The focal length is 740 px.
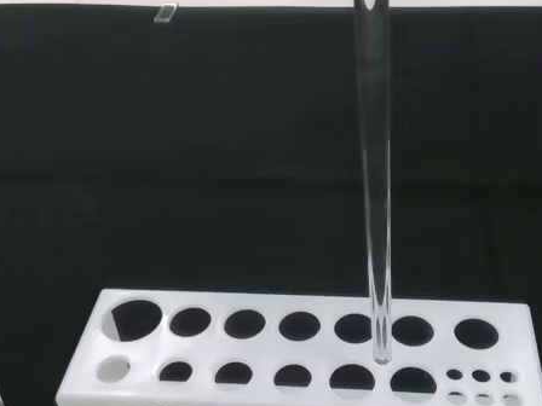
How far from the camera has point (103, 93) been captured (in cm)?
76.2

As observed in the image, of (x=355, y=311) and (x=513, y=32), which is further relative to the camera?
(x=513, y=32)

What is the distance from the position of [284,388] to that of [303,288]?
0.18 m

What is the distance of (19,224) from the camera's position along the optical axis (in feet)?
2.00

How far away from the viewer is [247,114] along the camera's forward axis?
0.71 metres

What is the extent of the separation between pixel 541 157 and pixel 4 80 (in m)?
0.55

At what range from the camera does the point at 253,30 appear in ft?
2.80

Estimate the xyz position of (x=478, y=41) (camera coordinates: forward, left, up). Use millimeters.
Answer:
(799, -227, 177)

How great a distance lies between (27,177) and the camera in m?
0.66

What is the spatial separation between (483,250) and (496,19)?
1.289 feet

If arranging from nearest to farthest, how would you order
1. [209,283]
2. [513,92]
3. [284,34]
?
[209,283]
[513,92]
[284,34]

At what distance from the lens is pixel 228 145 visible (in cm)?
67.6

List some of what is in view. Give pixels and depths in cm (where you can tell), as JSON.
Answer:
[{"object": "glass rod", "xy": [374, 152]}, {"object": "white test tube rack", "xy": [305, 386], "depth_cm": 36.9}]

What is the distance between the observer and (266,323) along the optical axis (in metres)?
0.39

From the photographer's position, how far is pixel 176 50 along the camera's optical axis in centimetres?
82.7

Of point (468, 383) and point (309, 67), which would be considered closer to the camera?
point (468, 383)

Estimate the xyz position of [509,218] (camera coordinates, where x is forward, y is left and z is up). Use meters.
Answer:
(0.572, -0.187, -0.012)

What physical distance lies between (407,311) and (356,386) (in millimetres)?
49
